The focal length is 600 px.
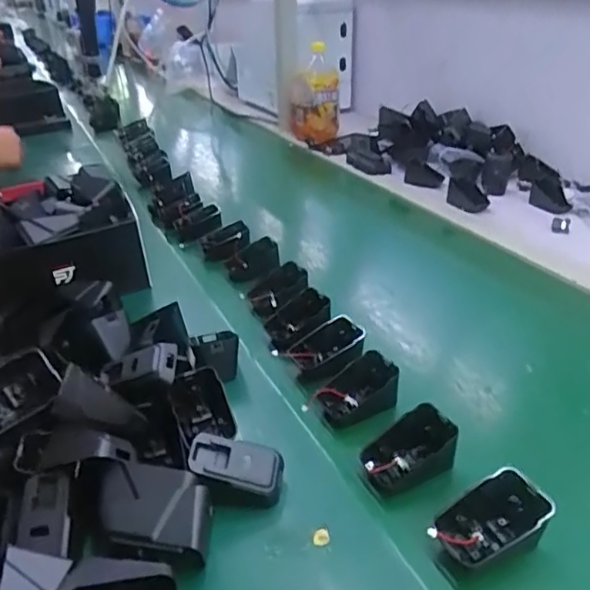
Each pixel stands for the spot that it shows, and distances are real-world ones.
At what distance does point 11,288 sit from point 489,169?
0.75 meters

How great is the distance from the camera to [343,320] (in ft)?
1.92

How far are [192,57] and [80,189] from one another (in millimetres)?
1488

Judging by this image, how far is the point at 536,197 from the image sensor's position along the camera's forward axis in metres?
0.95

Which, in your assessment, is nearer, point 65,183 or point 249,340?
point 249,340

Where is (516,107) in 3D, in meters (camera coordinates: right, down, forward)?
(0.564, -0.478, 1.519)

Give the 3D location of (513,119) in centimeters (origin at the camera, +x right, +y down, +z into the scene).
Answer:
(56.4, -45.4, 154.0)

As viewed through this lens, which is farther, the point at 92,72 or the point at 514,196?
the point at 92,72

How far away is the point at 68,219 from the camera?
68.6 cm

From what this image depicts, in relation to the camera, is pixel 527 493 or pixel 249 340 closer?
pixel 527 493

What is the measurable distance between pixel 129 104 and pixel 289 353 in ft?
7.41

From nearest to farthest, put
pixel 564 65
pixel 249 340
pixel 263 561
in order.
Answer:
1. pixel 263 561
2. pixel 249 340
3. pixel 564 65

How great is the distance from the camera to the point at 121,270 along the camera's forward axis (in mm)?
703

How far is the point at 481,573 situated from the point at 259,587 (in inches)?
5.48

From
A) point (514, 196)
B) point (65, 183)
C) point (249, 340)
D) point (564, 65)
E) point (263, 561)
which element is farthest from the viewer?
point (564, 65)

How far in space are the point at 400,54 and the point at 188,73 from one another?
1023mm

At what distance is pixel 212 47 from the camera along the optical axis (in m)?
1.93

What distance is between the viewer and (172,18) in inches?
94.90

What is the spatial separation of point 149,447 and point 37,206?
36.9cm

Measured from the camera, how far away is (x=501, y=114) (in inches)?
60.19

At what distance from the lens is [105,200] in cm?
76.3

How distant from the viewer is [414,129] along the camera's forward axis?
1.18 meters

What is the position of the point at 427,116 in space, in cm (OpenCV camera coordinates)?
(27.3, -36.9, 123.4)
